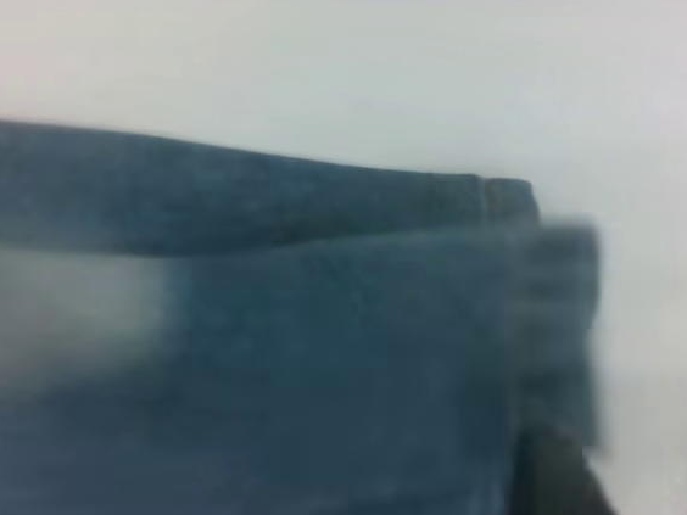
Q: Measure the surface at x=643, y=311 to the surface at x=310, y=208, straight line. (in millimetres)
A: That's roughly 118 mm.
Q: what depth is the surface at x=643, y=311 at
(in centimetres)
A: The surface at x=643, y=311 sits about 24.2 cm away.
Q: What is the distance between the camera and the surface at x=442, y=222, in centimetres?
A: The surface at x=442, y=222 sits about 26.5 cm away.
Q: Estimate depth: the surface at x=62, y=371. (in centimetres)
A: 25.6 cm.
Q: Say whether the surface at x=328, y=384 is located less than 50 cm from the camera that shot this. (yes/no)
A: Yes.
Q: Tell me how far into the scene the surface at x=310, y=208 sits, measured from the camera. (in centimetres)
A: 26.9 cm, roughly.
